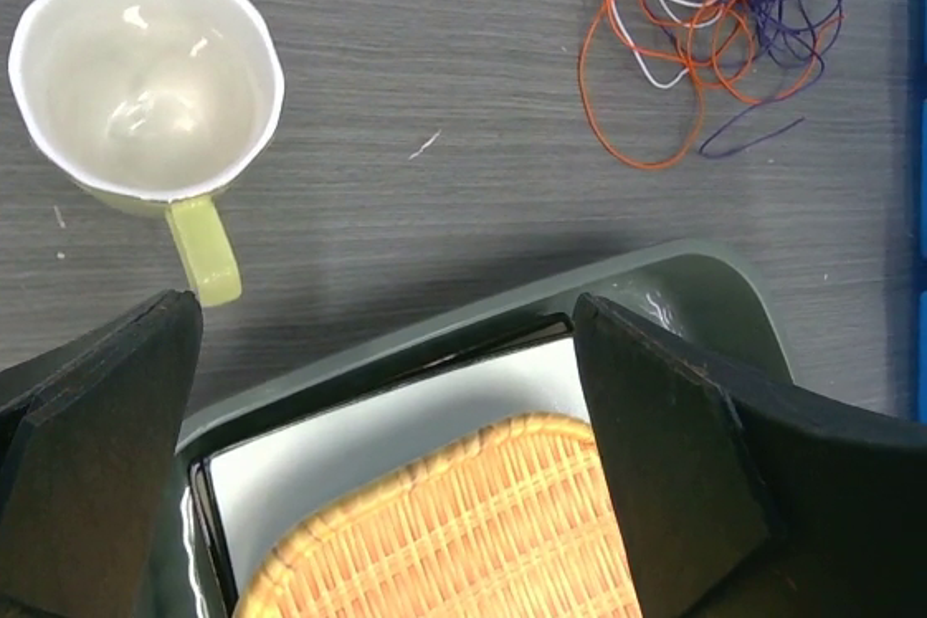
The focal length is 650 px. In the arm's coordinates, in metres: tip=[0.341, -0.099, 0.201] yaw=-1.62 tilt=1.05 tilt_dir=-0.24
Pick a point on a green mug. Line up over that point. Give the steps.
Green mug: pixel (147, 73)
Spot straight below the gripper: (269, 310)
Error right in the image ≈ -0.062 m
Error up in the image ≈ 0.107 m
Image right, in the arm's axes = (cos(yaw), sin(yaw)) = (cos(-1.62), sin(-1.62)) = (-0.049, -0.999)
Image up, in the arm's axes = (-sin(yaw), cos(yaw)) = (0.999, -0.049)
Move = error right · image right + error up · image up = -0.062 · (-0.049, -0.999) + 0.107 · (0.999, -0.049) = (0.110, 0.057) m
Goal = tip + move = (0.341, -0.099) + (0.110, 0.057) = (0.451, -0.042) m
Distance to move = √(0.110² + 0.057²) = 0.124 m
Lined up already (within 0.02 m)? 0.124 ≥ 0.02, so no
